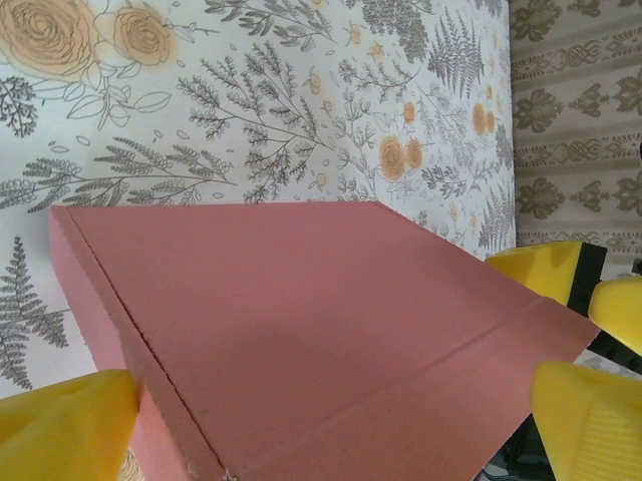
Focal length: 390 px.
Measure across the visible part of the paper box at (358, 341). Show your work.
Physical size ≈ 19.1 cm
Endpoints: (86, 341), (589, 341)
Apparent size = 589 - 86 = 503 px
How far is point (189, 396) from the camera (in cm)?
8.8
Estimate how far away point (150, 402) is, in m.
0.086
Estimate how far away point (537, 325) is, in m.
0.166
